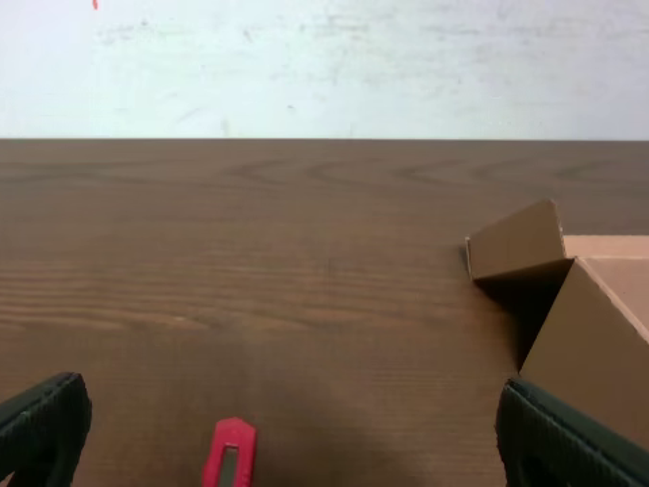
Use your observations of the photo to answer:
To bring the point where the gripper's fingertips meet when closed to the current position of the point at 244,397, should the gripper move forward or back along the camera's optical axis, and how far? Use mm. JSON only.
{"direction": "forward", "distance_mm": 182}

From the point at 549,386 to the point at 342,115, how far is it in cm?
41.3

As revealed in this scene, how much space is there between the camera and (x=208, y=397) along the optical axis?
0.27 metres

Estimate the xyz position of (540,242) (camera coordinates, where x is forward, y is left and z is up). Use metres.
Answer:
(0.288, -0.135, 0.000)

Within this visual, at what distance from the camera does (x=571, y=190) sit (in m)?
0.53

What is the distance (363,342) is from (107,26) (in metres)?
0.47

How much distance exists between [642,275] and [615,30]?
441mm

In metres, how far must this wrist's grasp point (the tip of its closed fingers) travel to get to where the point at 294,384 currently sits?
0.20

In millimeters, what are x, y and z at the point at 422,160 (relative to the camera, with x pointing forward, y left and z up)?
(564, -122, 105)

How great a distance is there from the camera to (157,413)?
0.26 m

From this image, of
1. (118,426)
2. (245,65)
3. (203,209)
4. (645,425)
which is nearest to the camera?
(645,425)

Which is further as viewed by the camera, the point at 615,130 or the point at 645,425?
the point at 615,130

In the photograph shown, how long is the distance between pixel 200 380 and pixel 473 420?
0.17 metres

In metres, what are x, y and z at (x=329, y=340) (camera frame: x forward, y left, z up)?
(0.320, -0.003, -0.070)

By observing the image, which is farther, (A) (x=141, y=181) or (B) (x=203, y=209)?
(A) (x=141, y=181)

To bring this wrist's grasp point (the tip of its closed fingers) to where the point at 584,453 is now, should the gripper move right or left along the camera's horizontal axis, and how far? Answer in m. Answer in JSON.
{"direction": "right", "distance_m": 0.048}

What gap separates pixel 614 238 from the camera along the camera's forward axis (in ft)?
1.32

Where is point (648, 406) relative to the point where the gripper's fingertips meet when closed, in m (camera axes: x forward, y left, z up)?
(0.108, -0.150, -0.038)

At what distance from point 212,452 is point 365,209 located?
0.29m

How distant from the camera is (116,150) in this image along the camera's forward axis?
54.8cm

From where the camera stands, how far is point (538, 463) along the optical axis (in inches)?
3.27

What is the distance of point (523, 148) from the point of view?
24.22 inches

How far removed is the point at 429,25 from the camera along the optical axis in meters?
0.53

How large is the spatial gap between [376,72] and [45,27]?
1.317ft

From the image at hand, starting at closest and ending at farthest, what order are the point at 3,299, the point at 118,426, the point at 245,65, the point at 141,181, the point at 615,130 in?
the point at 118,426
the point at 3,299
the point at 141,181
the point at 245,65
the point at 615,130

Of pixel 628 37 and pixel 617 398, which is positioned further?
pixel 628 37

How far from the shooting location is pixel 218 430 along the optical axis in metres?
0.24
